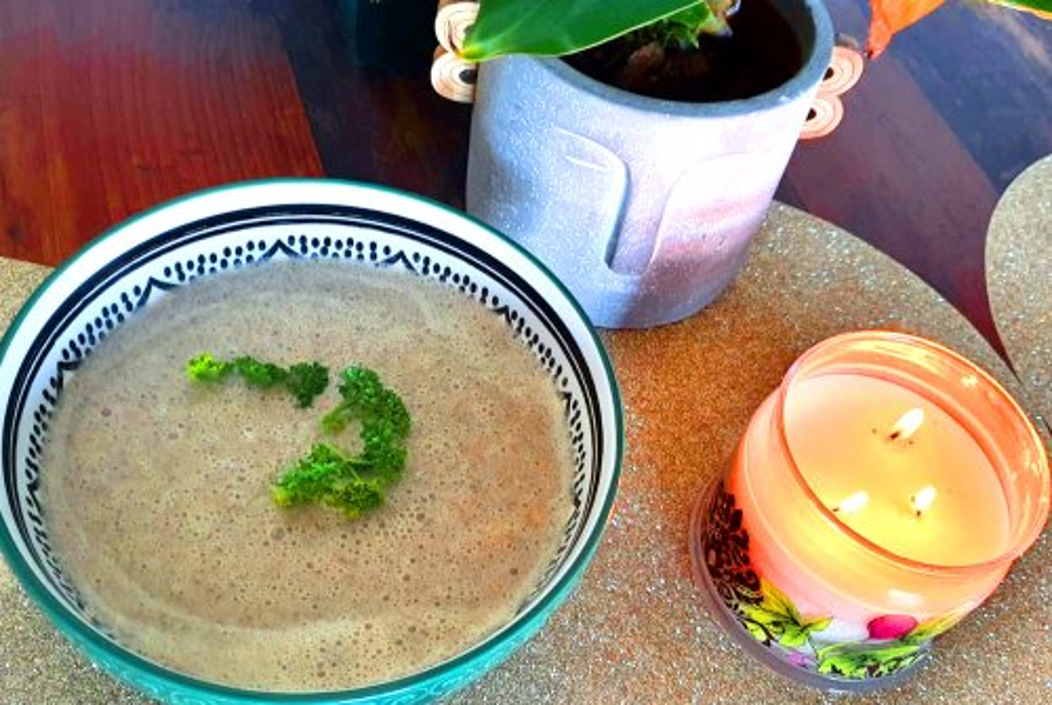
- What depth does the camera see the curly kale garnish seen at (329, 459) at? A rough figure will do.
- 20 in
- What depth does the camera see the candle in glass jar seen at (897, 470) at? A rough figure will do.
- 21 in
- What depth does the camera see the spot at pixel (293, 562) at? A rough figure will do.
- 19 in
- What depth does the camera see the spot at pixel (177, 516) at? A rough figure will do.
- 19 in
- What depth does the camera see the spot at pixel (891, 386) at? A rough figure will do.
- 21 in
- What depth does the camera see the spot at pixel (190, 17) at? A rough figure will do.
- 26 in
